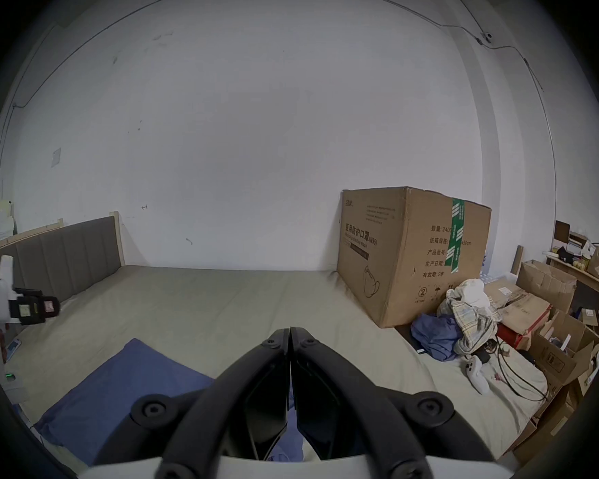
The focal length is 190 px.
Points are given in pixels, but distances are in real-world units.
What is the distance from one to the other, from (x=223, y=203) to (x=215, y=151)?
316 mm

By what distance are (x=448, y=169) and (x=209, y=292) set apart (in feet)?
5.965

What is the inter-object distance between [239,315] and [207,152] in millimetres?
918

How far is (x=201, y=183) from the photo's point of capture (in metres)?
1.020

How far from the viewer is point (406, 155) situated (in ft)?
3.669

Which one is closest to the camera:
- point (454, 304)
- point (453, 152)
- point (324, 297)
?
point (454, 304)

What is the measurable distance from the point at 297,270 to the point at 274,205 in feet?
1.350

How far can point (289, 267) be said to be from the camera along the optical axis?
3.898 feet

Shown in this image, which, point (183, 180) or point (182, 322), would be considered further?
point (183, 180)

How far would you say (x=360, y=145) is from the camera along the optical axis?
107.6 cm

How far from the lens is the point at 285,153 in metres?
1.044

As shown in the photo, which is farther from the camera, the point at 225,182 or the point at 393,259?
the point at 225,182

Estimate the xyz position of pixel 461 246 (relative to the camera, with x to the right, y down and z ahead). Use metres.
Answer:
(0.636, 0.021, 0.586)

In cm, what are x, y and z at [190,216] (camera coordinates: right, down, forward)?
(-65.6, -14.2, 104.9)

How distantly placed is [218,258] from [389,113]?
4.812ft

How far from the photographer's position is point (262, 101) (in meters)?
0.957

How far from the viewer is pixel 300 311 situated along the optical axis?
28.46 inches

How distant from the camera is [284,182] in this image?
1.080 m

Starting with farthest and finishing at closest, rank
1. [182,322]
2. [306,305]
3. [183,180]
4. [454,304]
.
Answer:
[183,180] > [306,305] > [182,322] > [454,304]

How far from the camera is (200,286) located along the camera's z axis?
860 mm

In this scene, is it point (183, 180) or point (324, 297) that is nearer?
point (324, 297)

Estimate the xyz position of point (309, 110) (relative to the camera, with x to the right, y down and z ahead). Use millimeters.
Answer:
(62, -775, 998)

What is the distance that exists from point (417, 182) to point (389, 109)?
54.2 centimetres
